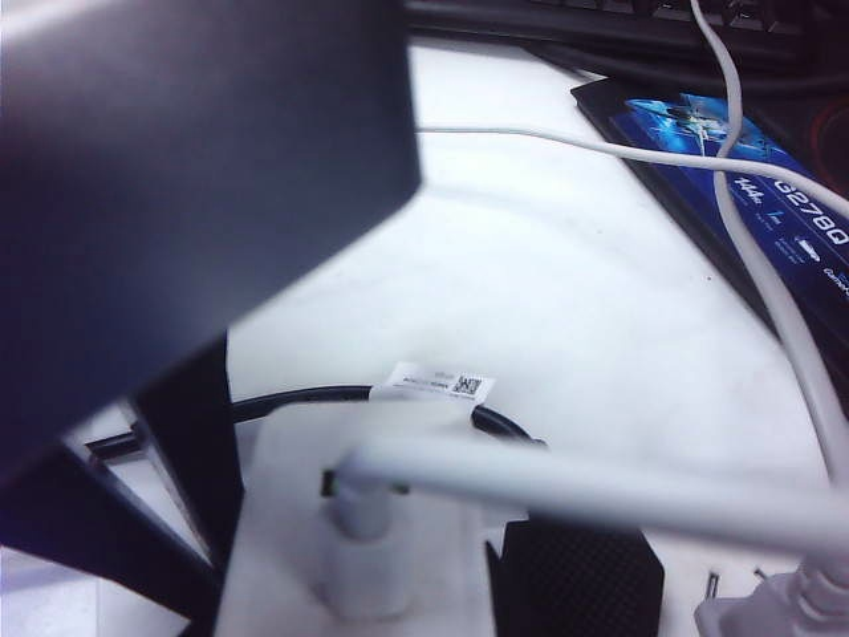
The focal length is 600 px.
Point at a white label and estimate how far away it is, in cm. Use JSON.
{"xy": [411, 381], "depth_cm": 19.5}
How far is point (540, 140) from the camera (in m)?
0.295
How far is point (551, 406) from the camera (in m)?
0.205
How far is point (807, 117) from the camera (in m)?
0.270
